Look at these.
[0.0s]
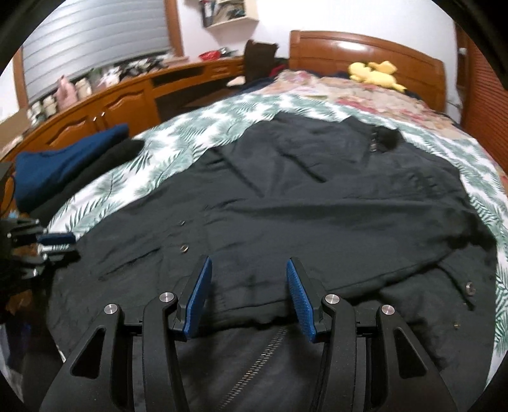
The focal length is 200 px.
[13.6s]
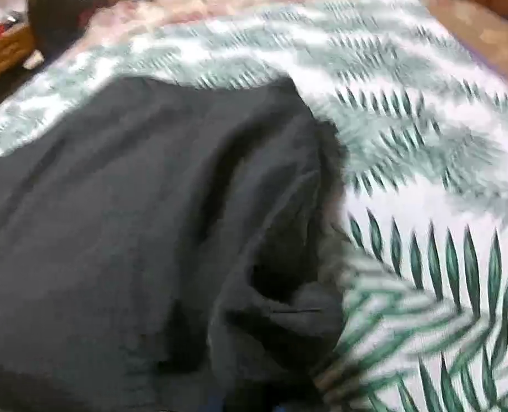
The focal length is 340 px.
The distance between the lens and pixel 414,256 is 6.0 inches.
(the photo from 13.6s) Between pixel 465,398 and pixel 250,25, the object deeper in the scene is pixel 250,25.
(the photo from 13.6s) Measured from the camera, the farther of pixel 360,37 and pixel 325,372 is pixel 360,37.
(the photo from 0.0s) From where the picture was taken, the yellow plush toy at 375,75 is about 37.7 inches away.
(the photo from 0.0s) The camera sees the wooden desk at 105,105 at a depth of 28.7 inches.
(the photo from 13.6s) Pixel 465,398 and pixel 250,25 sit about 27.8 inches from each other.
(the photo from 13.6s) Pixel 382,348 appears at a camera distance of 4.7 inches.
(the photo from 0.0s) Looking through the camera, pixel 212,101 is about 46.4 inches away.
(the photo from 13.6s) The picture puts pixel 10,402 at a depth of 4.6 inches.
